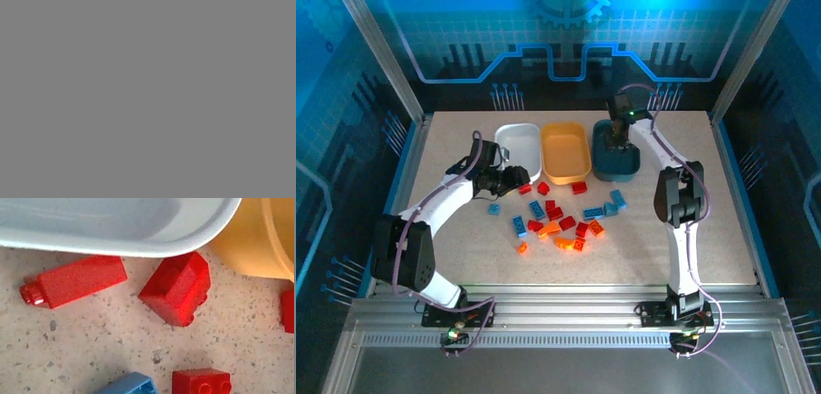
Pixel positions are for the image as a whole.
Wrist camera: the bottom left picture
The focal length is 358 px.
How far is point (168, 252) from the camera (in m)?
0.139
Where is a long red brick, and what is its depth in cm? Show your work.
Position in the image: (72, 280)
Edge pixels: (66, 263), (79, 299)
Apparent size = sqrt((79 - 66)^2 + (299 - 263)^2) = 38 px
Real size: about 1.6 cm
Distance = focal length * real size / apparent size = 358 * 1.6 / 38 = 15.1 cm
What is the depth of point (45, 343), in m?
0.179
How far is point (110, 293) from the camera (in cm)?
19.6
